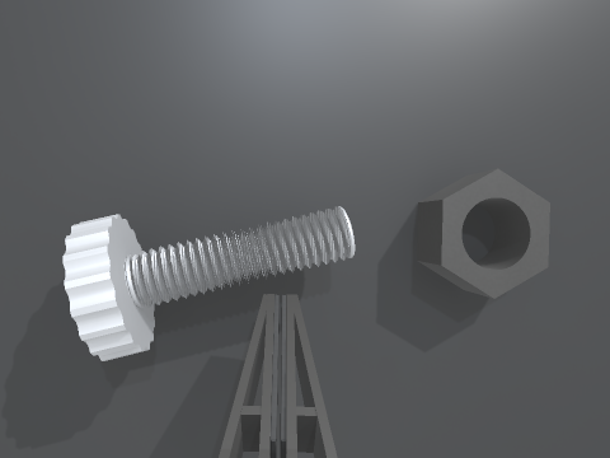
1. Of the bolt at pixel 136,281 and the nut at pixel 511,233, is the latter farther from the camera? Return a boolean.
True
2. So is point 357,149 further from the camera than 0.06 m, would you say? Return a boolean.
True
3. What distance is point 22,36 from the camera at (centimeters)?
About 9.5 cm
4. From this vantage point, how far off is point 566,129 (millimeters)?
About 117 mm
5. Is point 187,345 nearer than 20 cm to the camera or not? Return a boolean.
True
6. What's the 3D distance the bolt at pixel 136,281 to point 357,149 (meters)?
About 0.062 m
